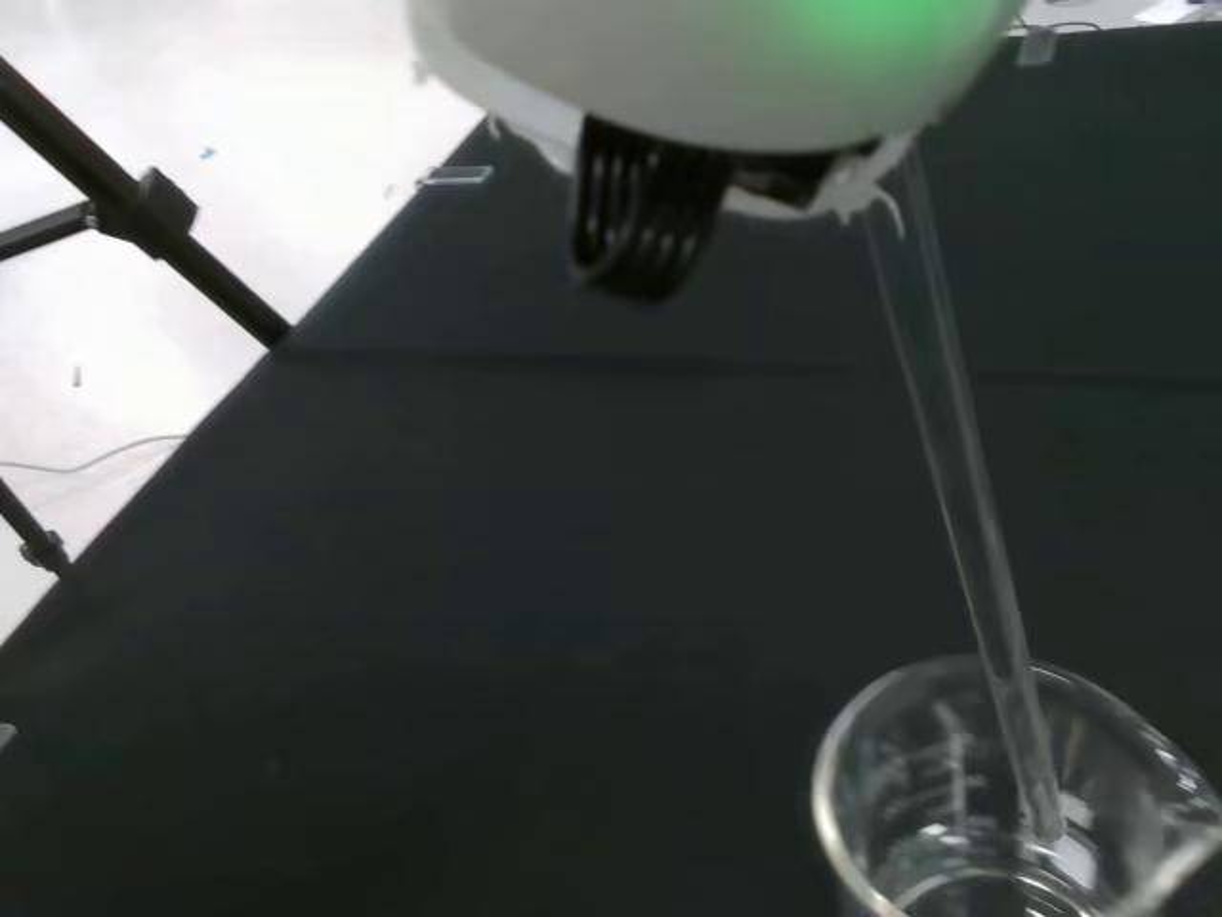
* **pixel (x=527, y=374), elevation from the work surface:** 0.000 meters
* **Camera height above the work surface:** 0.302 meters
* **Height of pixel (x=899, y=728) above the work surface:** 0.087 meters
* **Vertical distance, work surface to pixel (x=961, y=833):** 0.039 meters
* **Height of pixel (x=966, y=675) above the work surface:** 0.097 meters
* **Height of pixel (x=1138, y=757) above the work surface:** 0.089 meters
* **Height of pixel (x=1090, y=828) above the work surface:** 0.055 meters
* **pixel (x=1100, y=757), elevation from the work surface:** 0.082 meters
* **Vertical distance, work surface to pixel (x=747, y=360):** 0.000 meters
